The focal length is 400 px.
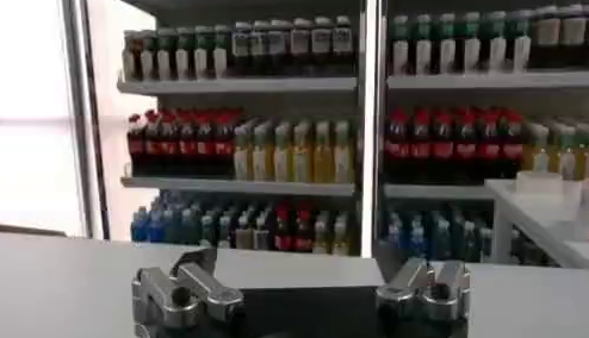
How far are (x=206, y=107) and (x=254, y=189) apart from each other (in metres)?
0.55

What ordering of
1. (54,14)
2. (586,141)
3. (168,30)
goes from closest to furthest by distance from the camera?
(586,141), (168,30), (54,14)

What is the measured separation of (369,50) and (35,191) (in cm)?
219.8

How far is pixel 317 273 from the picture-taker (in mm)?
567

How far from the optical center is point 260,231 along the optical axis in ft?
4.61

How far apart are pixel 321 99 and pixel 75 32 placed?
1433 mm

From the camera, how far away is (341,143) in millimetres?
1334

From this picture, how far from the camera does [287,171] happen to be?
54.36 inches

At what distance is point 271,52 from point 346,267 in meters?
0.96

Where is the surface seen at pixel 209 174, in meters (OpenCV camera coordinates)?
(-0.314, 0.020, 1.445)

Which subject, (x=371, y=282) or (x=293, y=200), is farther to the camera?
(x=293, y=200)

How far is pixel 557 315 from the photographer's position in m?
0.46

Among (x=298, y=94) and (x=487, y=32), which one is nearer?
(x=487, y=32)

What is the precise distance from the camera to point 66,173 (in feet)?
7.46

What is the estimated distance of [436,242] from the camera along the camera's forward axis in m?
1.30

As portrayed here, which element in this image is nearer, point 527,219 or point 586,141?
point 527,219

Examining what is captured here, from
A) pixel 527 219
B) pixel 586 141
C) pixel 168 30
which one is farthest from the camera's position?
pixel 168 30

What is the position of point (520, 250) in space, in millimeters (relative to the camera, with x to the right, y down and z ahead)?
(724, 262, 1268)

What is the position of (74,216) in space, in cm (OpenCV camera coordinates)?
(-131.4, 28.1, 232.1)

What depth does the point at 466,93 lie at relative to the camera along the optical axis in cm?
149.1

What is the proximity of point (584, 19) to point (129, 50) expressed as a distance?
149.7 centimetres

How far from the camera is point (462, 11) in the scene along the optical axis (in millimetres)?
1446

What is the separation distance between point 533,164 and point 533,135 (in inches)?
3.63
